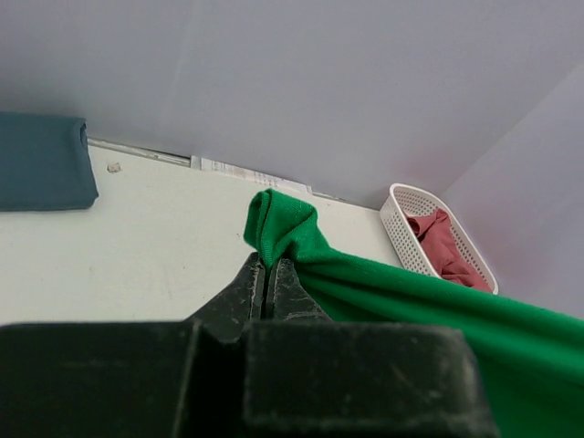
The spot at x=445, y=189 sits one hundred eight centimetres from the camera.
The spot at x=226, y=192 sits seventy-eight centimetres from the camera.
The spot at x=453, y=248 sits ninety-one centimetres from the camera.
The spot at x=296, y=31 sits sixty-five centimetres from the camera.
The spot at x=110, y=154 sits seventy centimetres from the camera.
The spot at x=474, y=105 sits eighty-six centimetres from the camera.
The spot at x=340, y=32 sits sixty-seven centimetres from the camera.
